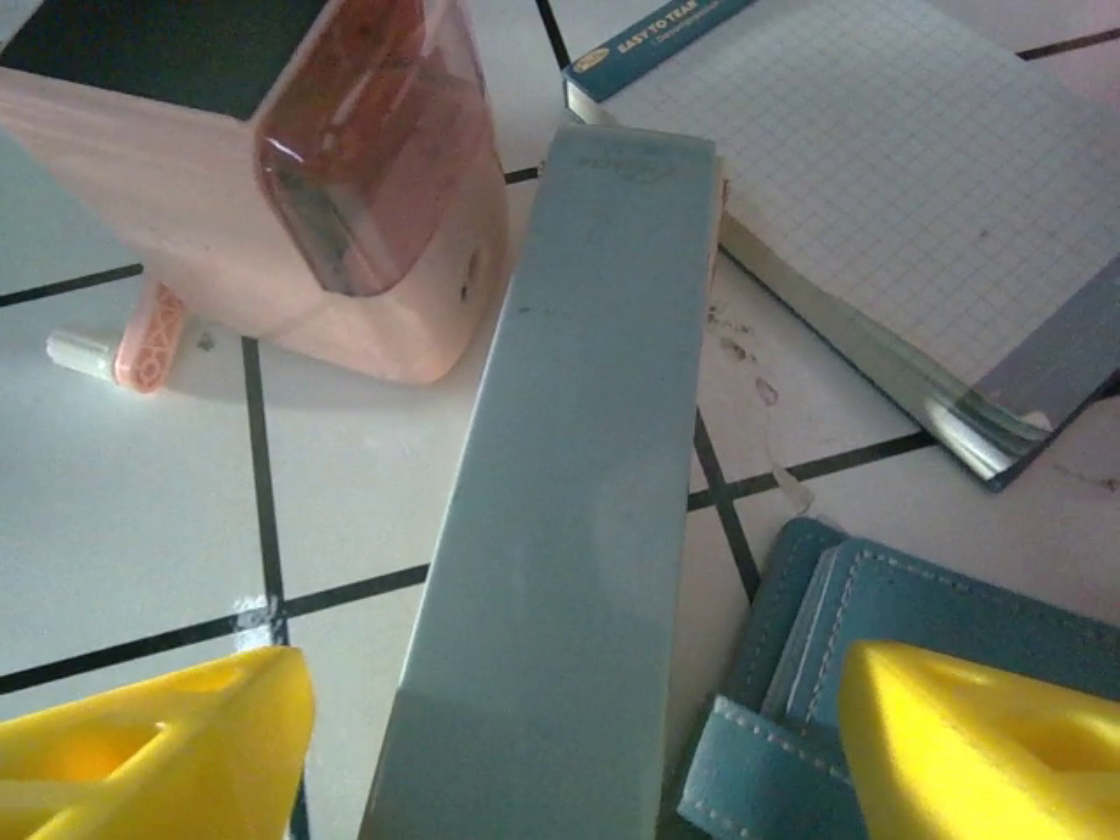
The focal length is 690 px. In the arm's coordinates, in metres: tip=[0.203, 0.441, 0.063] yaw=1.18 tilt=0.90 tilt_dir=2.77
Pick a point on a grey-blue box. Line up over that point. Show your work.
Grey-blue box: at (578, 438)
Spot straight below the gripper: (574, 682)
Gap right in the picture ≈ 0.001 m
Gap up in the picture ≈ 0.034 m
Picture right, in the arm's axes = (cos(yaw), sin(yaw)) = (cos(1.18), sin(1.18)) = (0.381, 0.925)
Picture up, in the arm's axes = (-sin(yaw), cos(yaw)) = (-0.925, 0.381)
Move = gap right * picture right + gap up * picture up = 0.001 * (0.381, 0.925) + 0.034 * (-0.925, 0.381) = (-0.031, 0.014) m
New position = tip + move = (0.203, 0.441) + (-0.031, 0.014) = (0.172, 0.455) m
Distance to move = sqrt((-0.031)^2 + 0.014^2) = 0.034 m
Lined up before moving (within 0.02 m)? 0.034 >= 0.02, so no
